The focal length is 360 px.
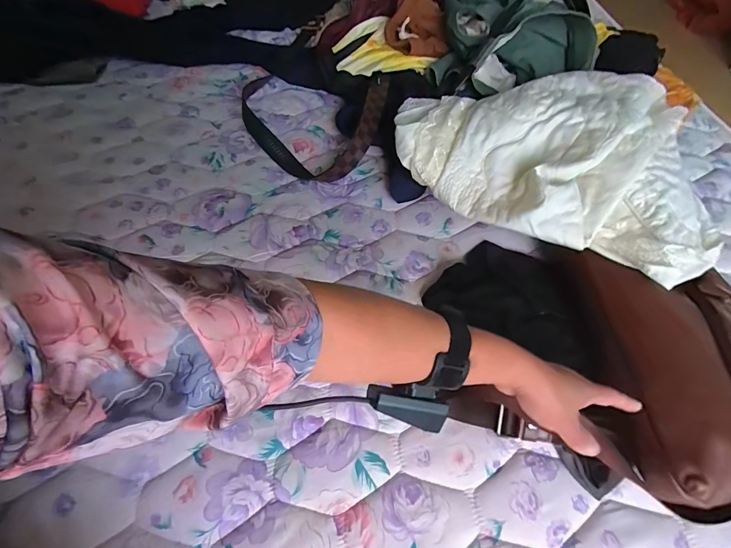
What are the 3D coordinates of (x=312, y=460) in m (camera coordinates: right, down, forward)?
(-0.062, 0.218, 0.420)

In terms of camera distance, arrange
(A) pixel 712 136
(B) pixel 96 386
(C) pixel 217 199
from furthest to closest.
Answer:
(A) pixel 712 136 > (C) pixel 217 199 > (B) pixel 96 386

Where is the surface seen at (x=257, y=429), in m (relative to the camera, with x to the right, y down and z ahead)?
(-0.130, 0.189, 0.432)

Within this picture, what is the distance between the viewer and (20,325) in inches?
4.94

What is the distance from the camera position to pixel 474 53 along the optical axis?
57.8cm

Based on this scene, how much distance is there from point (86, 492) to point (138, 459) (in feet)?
0.19

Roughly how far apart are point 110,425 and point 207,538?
0.32 meters

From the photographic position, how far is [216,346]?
18.1 cm

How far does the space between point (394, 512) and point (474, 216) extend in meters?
0.38

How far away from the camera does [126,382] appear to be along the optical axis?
0.15m

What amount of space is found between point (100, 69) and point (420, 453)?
899 millimetres

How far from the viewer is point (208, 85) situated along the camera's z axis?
2.330 ft

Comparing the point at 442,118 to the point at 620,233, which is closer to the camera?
the point at 620,233

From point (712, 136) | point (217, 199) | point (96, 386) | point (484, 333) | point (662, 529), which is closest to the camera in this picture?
point (96, 386)

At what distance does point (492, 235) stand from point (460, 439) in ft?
1.05

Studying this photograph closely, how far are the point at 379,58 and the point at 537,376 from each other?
1.941ft

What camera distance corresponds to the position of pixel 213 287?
0.20 meters

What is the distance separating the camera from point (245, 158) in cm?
64.5

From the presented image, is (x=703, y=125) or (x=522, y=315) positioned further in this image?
(x=703, y=125)

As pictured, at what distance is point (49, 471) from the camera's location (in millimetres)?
401

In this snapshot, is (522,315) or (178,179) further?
(178,179)

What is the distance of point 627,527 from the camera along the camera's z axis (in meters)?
0.41

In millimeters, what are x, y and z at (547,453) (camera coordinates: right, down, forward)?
(222, 219, 446)
